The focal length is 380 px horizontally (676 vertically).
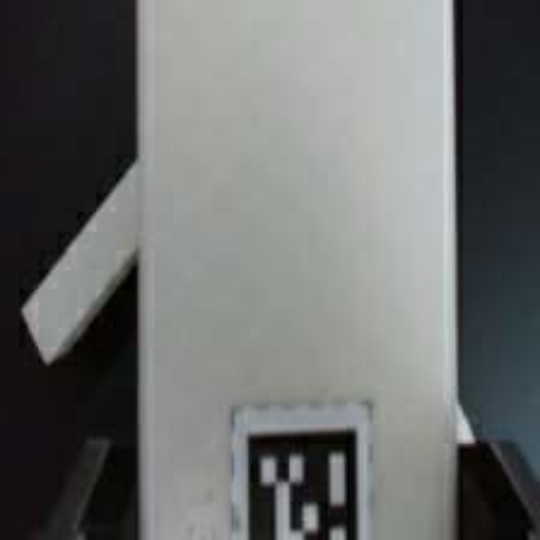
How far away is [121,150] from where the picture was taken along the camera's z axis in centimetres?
22.7

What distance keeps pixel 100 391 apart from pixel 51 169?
3.10 inches

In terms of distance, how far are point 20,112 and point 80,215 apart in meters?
0.047

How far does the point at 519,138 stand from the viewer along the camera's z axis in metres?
0.250

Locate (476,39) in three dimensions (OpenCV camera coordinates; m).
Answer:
(0.130, -0.082, 0.245)

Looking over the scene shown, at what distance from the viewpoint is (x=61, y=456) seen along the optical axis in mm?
229

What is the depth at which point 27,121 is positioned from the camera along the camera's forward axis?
0.728 ft

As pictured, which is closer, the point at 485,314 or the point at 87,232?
the point at 87,232

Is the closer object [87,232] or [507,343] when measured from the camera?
[87,232]

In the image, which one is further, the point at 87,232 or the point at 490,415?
the point at 490,415

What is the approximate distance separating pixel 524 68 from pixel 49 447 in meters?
0.327

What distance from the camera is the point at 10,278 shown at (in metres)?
0.223

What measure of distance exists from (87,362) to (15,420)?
1.83 inches

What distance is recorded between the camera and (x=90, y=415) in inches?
9.06

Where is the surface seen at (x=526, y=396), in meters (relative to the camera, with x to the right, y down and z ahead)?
(0.168, 0.049, 0.254)

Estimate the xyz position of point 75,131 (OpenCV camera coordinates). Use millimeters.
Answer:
(-116, -44, 225)

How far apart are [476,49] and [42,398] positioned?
0.295m

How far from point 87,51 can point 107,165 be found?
38 millimetres

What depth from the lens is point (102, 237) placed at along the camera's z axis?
0.198 m

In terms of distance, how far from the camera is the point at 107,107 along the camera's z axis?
0.226 meters

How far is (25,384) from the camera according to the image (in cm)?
22.6
